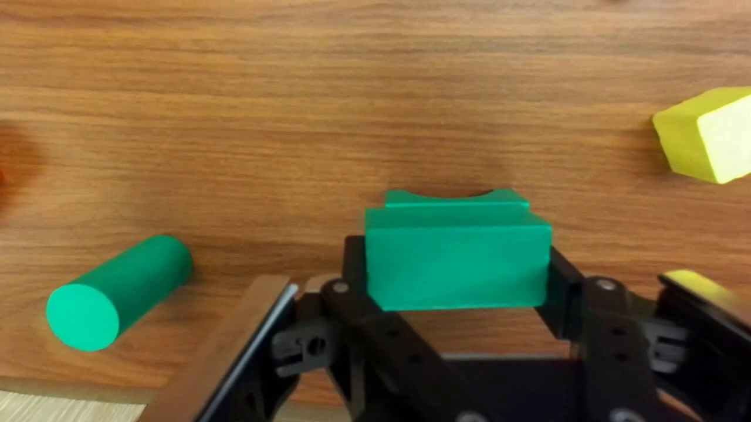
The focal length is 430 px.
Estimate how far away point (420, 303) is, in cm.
14.9
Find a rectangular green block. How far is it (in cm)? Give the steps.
Position in the image: (457, 257)
Edge pixels: (366, 253), (550, 247)
Size in the image = √((550 − 366)² + (253 − 247)²) = 184 px
Physical size ≈ 6.1 cm
Depth = focal length × physical size ÷ size in the image = 430 × 6.1 ÷ 184 = 14.3 cm
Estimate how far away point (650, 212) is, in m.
0.213
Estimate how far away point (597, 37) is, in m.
0.194
